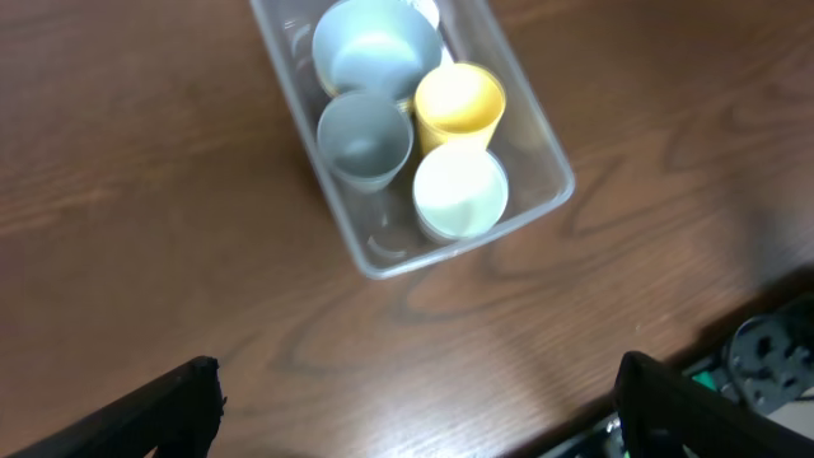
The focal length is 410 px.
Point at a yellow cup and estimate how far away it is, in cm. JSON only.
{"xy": [459, 94], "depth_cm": 36.4}
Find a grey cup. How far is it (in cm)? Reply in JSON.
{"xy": [365, 129], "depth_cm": 37.5}
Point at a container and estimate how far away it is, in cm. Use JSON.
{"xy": [391, 248], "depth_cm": 40.7}
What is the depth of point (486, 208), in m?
0.33
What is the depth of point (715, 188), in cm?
44.7
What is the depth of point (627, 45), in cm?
47.6
